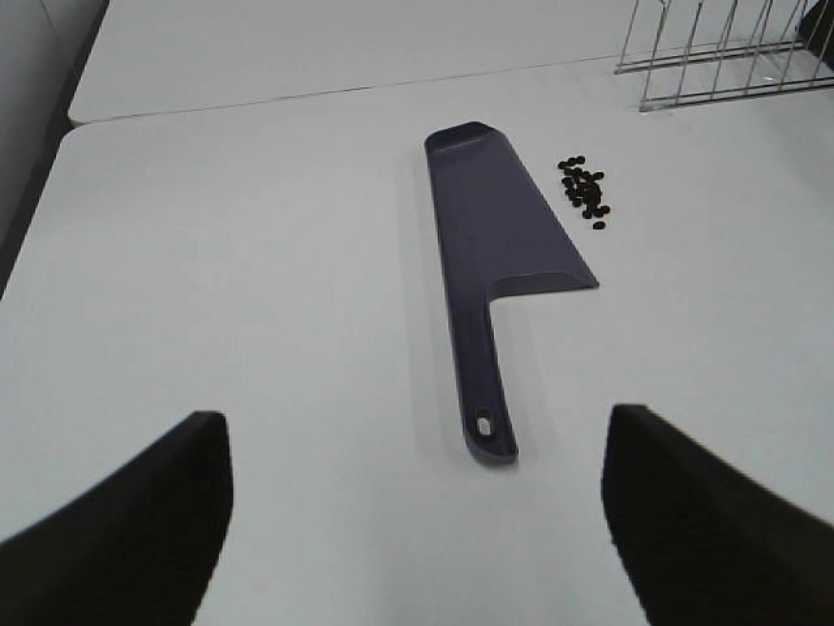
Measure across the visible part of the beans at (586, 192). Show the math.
Real span: about 2.9 cm
Edge pixels: (567, 198), (601, 189)
Span in the image = sqrt((601 - 567)^2 + (198 - 189)^2) = 35 px
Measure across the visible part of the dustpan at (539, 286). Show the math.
Real span: about 10.8 cm
Edge pixels: (446, 299), (596, 279)
Span in the image = sqrt((596 - 446)^2 + (299 - 279)^2) = 151 px
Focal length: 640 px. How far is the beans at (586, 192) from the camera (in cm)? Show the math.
Depth = focal length * real span / span in the image = 640 * 2.9 / 35 = 53.0 cm
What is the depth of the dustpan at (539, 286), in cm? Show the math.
Depth = focal length * real span / span in the image = 640 * 10.8 / 151 = 45.8 cm
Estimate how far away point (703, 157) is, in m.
0.542
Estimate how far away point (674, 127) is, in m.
0.570
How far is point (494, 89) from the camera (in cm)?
62.4
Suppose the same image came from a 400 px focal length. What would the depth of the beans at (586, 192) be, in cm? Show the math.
Depth = focal length * real span / span in the image = 400 * 2.9 / 35 = 33.1 cm
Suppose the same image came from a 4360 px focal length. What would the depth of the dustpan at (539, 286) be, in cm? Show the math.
Depth = focal length * real span / span in the image = 4360 * 10.8 / 151 = 311.8 cm
